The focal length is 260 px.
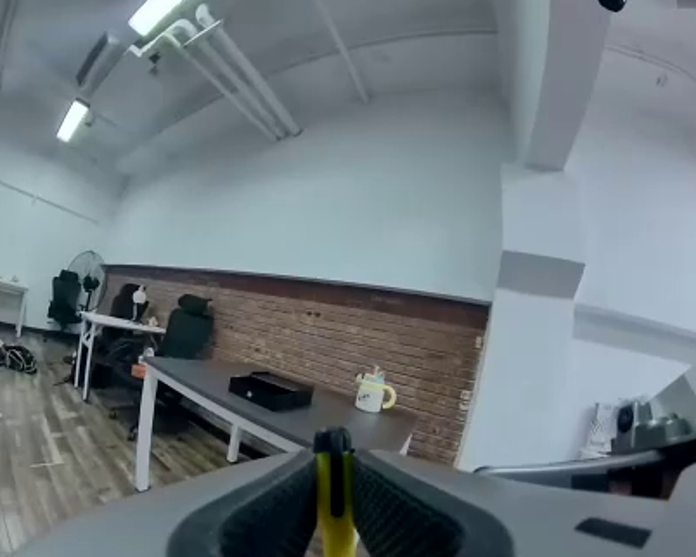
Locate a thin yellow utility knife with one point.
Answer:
[336, 554]

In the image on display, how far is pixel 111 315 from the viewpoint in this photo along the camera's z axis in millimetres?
2082

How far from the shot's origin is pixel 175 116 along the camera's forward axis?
2542 millimetres

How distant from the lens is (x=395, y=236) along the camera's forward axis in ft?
5.251

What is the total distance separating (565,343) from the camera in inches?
40.38

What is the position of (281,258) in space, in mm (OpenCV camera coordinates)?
(-479, -151, 1866)

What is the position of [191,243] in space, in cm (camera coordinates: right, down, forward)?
(-154.1, -39.5, 236.5)

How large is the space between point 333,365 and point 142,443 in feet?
3.879

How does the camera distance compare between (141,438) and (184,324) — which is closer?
(141,438)

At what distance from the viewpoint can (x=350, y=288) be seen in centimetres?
173.5

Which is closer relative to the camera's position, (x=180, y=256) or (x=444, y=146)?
(x=444, y=146)

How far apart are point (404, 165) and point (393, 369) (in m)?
1.336

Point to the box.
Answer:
[270, 390]

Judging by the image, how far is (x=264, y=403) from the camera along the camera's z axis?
794 millimetres

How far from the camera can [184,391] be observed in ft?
2.786

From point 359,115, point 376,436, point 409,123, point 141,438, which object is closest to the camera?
point 376,436

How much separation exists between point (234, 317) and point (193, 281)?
76.5cm

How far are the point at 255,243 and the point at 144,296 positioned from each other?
51.96 inches

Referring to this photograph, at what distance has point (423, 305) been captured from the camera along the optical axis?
1.532 meters
